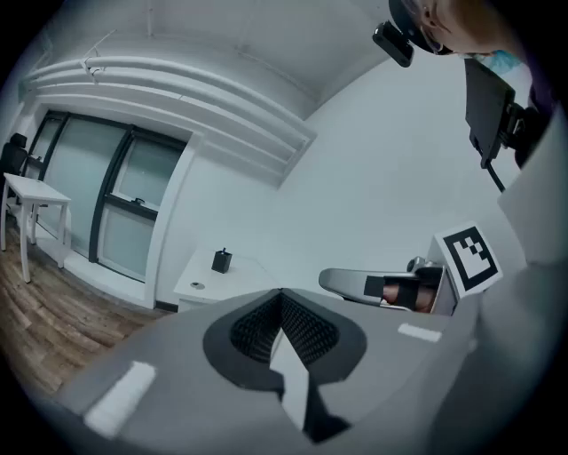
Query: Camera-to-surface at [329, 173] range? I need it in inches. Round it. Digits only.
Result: 32
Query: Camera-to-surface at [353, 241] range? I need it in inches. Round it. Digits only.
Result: 22
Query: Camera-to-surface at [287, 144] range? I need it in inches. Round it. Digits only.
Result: 50
